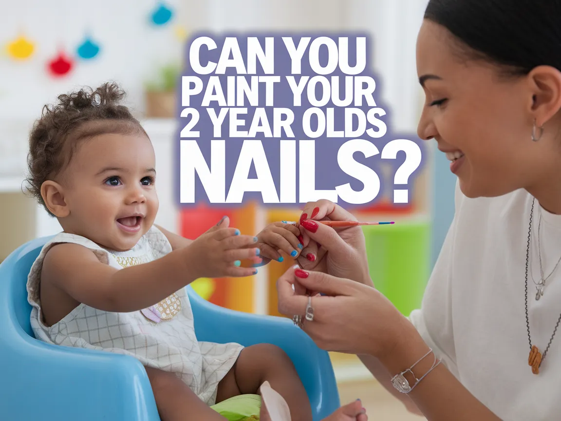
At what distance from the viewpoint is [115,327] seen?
1.06 m

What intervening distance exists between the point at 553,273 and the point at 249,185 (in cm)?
194

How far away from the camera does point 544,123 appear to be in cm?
82

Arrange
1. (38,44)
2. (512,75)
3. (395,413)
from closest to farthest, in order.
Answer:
1. (512,75)
2. (395,413)
3. (38,44)

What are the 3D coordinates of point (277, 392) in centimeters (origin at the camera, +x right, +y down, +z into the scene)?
(-1, 30, 102)

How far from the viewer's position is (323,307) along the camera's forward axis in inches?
33.4

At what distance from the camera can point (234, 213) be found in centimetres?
269

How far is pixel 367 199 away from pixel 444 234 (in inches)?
20.6

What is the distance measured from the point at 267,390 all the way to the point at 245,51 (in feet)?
7.09

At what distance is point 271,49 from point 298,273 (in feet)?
7.27

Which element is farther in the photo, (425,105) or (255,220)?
(255,220)

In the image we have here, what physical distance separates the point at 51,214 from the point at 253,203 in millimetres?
1538

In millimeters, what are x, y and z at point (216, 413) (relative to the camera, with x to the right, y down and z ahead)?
(-96, 305, 943)

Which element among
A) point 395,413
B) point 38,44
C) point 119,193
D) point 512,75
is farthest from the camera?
point 38,44

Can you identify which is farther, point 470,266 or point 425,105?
point 470,266

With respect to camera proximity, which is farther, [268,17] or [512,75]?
[268,17]

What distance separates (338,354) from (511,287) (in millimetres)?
1756

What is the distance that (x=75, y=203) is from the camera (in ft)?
3.53

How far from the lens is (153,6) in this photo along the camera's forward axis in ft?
9.46

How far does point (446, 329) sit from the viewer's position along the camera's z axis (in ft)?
3.84

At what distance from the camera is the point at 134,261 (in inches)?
45.8

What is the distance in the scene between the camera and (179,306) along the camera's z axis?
1.22 metres

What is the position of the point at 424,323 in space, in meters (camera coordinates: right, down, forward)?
(0.28, 0.22, 1.21)
